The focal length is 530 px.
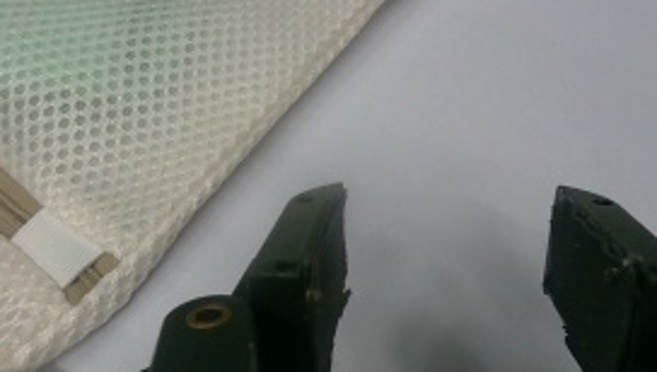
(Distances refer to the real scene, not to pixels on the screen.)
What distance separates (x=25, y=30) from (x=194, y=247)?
0.273 feet

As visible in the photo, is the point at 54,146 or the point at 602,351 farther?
the point at 54,146

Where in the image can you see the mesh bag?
(90, 71)

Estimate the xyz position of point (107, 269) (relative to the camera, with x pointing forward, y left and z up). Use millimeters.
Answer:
(147, 58, -22)

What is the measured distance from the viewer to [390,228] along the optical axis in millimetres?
150

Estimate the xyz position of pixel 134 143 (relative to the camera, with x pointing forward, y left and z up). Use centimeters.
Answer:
(15.5, 5.3, 1.2)

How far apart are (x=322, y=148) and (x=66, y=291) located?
0.080m

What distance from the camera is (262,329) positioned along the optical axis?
3.06 inches

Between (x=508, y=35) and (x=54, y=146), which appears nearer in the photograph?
(x=54, y=146)

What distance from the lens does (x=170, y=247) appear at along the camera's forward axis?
15.4cm

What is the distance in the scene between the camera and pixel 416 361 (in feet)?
0.421

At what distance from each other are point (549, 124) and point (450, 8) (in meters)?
0.063

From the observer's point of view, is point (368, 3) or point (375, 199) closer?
point (375, 199)

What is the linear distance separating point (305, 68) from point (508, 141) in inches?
2.69

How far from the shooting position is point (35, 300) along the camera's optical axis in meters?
0.143

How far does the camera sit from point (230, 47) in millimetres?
169

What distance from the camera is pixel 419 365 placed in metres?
0.128

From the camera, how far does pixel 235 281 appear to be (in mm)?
146
